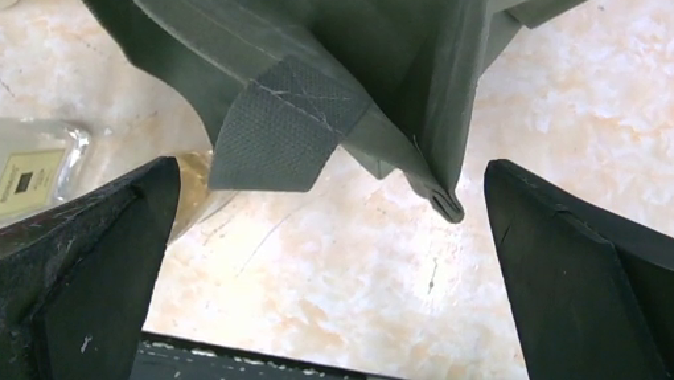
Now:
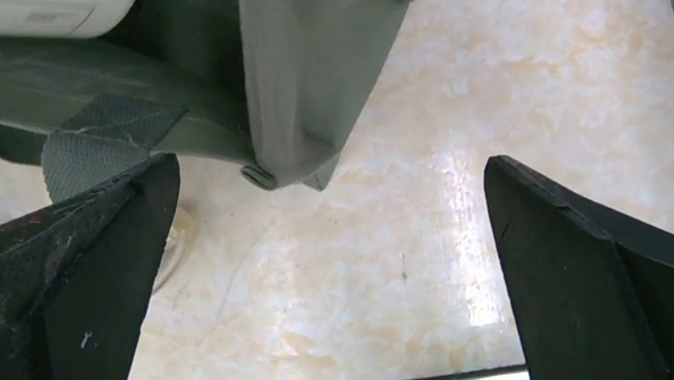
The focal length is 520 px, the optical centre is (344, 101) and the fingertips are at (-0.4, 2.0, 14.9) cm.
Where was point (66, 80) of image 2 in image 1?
[246, 22]
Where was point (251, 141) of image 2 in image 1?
[433, 161]
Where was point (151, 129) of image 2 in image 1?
[341, 114]
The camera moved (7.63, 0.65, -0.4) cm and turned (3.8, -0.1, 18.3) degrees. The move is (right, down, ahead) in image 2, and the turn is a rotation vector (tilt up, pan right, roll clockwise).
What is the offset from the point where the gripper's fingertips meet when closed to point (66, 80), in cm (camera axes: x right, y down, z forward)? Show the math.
Match in image 1: (246, 22)
Lens distortion: small
With the camera's turn undone = (246, 22) rotated by (-3.8, 0.1, -18.3) degrees = (233, 91)
Parallax in x = 233 - 66 = 167 px
Pixels from centre = 233 - 344 = -111 px
Depth = (focal length * move right - pixels from centre * move ahead) / parallax = (520 * 7.63 - (-111) * (-0.4)) / 167 = (3967.6 - 44.4) / 167 = 3923.2 / 167 = 23.5 cm
Right of the camera = (x - centre x) * depth / focal length = (66 - 344) * 23.5 / 520 = -12.6 cm
Down from the camera = (y - centre y) * depth / focal length = (80 - 101) * 23.5 / 520 = -0.9 cm
Offset = (right, down, depth) - fingertips = (-12.6, -0.9, 23.5) - (-0.4, 2.0, 14.9) = (-12.2, -2.9, 8.6) cm
Is that point where the fingertips would close? no
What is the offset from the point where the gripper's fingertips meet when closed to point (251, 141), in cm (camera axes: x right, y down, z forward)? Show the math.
Match in image 1: (433, 161)
Lens distortion: small
With the camera's turn undone = (433, 161) rotated by (-3.8, 0.1, -18.3) degrees = (455, 164)
Parallax in x = 455 - 251 = 204 px
Pixels from centre = 455 - 344 = 111 px
Depth = (focal length * move right - pixels from centre * move ahead) / parallax = (520 * 7.63 - 111 * (-0.4)) / 204 = (3967.6 - (-44.4)) / 204 = 4012 / 204 = 19.7 cm
Right of the camera = (x - centre x) * depth / focal length = (251 - 344) * 19.7 / 520 = -3.5 cm
Down from the camera = (y - centre y) * depth / focal length = (141 - 101) * 19.7 / 520 = 1.5 cm
Offset = (right, down, depth) - fingertips = (-3.5, 1.5, 19.7) - (-0.4, 2.0, 14.9) = (-3.1, -0.5, 4.8) cm
Is that point where the fingertips would close? no
